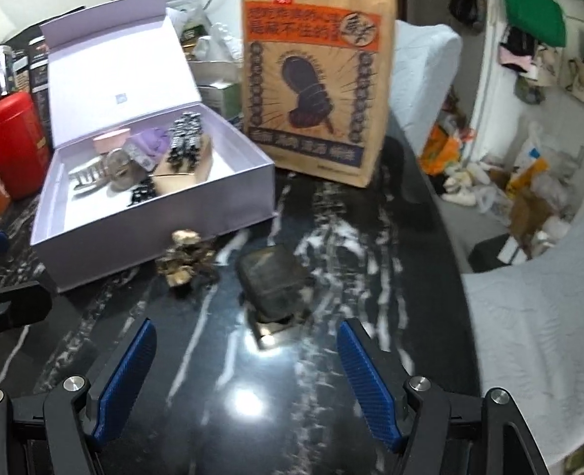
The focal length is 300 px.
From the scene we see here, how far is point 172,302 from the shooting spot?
0.217 m

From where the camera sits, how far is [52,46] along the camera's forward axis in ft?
1.027

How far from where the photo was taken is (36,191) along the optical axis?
0.332 meters

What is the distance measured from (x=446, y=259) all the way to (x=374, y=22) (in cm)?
22.8

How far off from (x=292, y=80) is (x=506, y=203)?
1.804 m

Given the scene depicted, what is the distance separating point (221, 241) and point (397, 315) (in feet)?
0.540

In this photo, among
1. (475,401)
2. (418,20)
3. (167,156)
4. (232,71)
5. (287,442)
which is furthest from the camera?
(418,20)

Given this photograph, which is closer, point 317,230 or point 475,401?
point 475,401

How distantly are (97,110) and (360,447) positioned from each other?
47.8cm

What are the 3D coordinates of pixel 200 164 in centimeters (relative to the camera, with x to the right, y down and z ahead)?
(-9.6, -7.8, 30.3)

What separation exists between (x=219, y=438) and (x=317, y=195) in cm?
25.3

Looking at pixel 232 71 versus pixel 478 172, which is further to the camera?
pixel 478 172

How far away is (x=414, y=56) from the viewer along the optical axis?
0.590 meters

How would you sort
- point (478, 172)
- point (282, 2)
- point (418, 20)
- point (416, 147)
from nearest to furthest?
point (282, 2)
point (416, 147)
point (478, 172)
point (418, 20)

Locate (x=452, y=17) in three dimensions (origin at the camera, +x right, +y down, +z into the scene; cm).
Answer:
(119.0, -149.1, 146.6)

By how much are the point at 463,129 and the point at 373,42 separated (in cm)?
188.6

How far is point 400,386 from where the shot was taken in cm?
7.9

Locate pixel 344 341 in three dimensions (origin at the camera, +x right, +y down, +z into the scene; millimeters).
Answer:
(21, 41, 114)

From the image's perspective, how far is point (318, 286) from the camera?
0.773 feet

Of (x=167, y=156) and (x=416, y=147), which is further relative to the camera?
(x=416, y=147)

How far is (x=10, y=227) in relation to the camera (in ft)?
0.899

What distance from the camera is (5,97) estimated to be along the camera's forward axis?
0.268 metres

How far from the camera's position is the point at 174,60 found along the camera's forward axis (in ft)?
1.269
